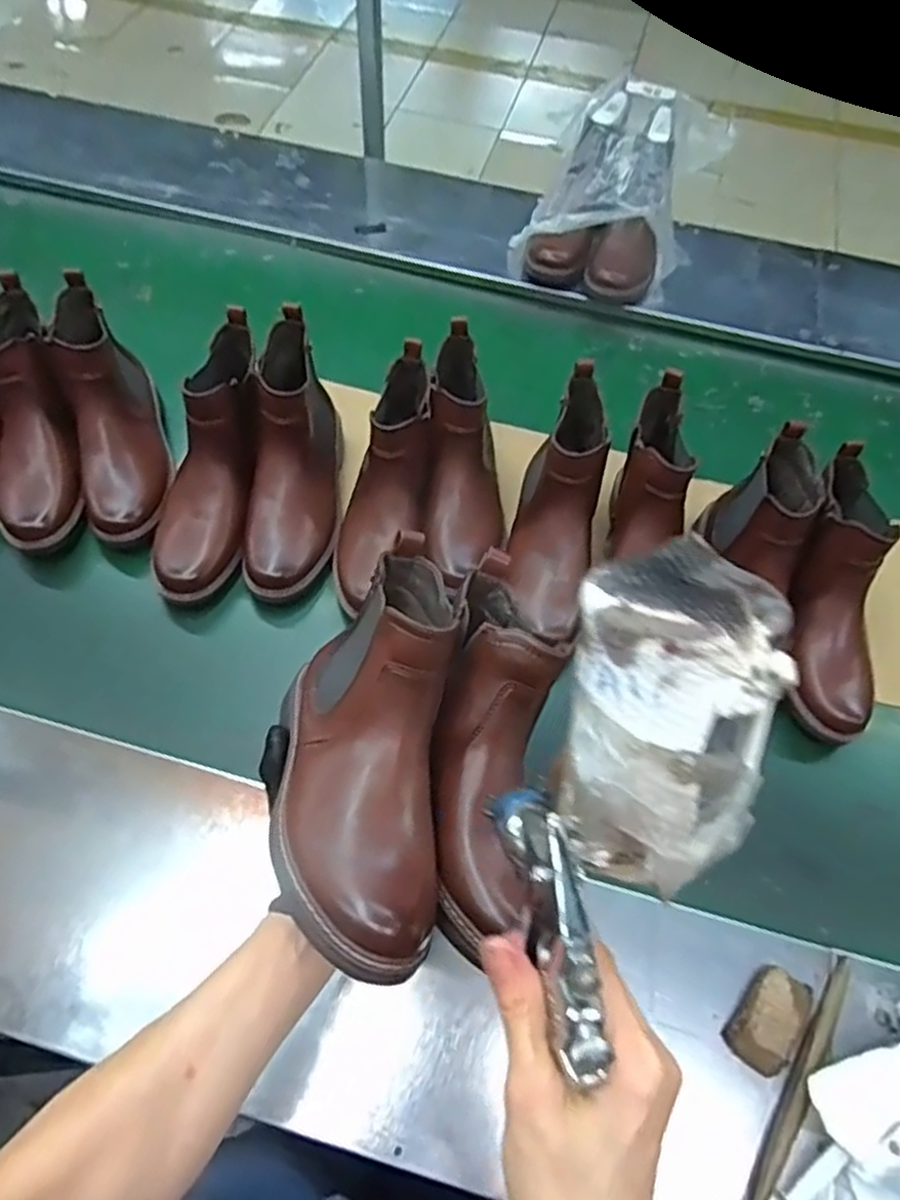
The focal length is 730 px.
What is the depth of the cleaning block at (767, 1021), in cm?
56.4
